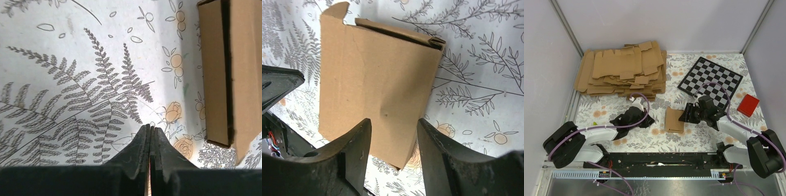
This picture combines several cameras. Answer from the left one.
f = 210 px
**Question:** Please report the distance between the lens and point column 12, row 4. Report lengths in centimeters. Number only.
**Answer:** 11.9

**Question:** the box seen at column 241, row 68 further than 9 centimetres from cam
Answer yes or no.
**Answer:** yes

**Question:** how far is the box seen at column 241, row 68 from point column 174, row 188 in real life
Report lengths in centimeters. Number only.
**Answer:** 15.6

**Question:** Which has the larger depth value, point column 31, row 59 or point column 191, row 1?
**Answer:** point column 191, row 1

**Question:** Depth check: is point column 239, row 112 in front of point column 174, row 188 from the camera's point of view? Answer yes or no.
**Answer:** no

